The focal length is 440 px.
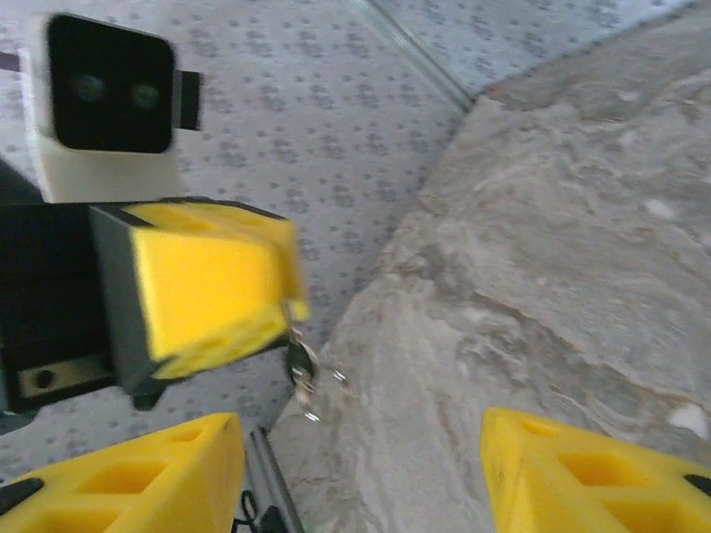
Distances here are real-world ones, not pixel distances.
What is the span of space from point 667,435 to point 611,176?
256 millimetres

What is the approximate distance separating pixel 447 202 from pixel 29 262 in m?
0.594

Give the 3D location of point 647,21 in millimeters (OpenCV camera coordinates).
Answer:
(348, -295, 515)

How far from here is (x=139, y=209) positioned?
0.134 metres

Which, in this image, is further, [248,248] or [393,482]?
[393,482]

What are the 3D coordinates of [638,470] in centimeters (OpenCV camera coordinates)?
(4.3, 3.1, 6.5)

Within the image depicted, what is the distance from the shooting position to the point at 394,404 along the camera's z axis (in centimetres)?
49.5

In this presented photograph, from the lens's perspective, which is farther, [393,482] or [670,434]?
[393,482]

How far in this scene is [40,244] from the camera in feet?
0.441

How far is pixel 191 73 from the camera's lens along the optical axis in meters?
0.168

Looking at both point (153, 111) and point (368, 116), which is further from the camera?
point (368, 116)

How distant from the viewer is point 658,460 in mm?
67

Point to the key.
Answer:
[301, 376]

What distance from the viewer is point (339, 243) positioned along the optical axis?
795 mm

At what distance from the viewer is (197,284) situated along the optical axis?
0.108m

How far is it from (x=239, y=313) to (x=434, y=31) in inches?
30.85

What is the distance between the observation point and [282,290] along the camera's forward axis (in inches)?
4.28

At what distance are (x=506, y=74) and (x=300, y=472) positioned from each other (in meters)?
0.707
